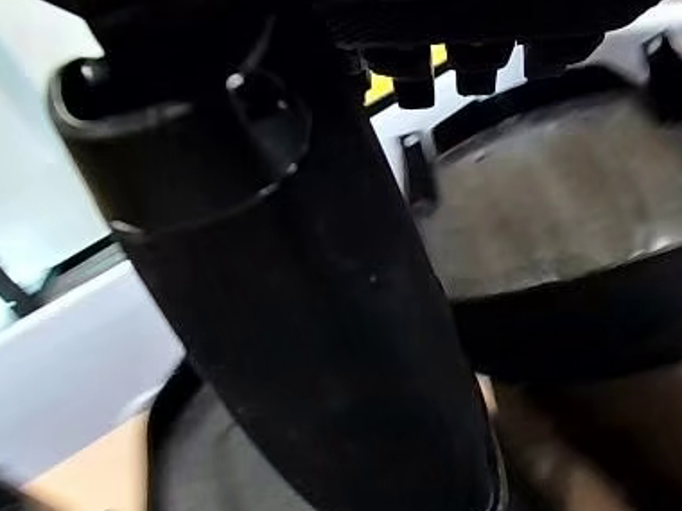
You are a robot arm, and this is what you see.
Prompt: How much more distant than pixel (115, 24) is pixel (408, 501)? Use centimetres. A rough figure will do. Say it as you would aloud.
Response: three centimetres

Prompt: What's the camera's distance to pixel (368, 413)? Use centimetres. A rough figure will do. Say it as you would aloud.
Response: eight centimetres

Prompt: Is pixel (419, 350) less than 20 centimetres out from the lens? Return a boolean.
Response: true

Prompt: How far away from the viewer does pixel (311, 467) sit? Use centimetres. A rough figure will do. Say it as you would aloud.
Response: eight centimetres

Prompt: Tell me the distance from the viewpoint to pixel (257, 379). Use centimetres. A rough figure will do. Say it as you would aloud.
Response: seven centimetres

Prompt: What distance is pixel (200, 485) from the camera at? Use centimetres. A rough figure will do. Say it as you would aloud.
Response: twenty-four centimetres

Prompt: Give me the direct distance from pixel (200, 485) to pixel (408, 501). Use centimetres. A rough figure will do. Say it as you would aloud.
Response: eighteen centimetres

